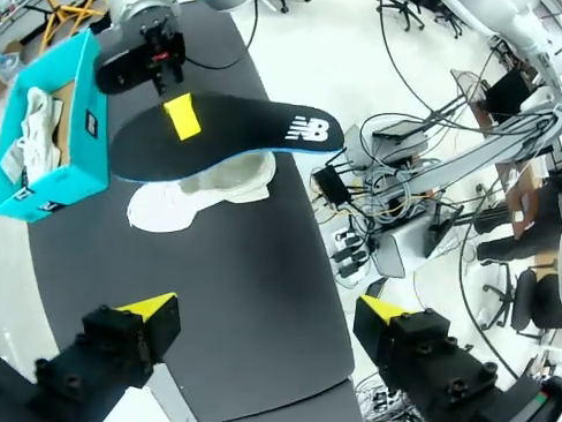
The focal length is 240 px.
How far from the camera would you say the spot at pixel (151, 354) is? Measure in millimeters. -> The range from the camera to the spot at pixel (151, 354) is 68 mm.
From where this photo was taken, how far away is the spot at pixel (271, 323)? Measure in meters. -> The camera is separated from the spot at pixel (271, 323) by 0.445 m.
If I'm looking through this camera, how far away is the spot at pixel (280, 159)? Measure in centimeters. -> The spot at pixel (280, 159) lies at roughly 50.6 cm from the camera.
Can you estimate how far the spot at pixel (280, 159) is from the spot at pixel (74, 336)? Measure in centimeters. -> distance from the spot at pixel (74, 336) to the spot at pixel (280, 159) is roughly 64.4 cm
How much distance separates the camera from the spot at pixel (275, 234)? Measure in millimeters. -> From the lens, the spot at pixel (275, 234) is about 477 mm away.
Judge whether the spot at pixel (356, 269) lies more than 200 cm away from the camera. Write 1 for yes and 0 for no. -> 0
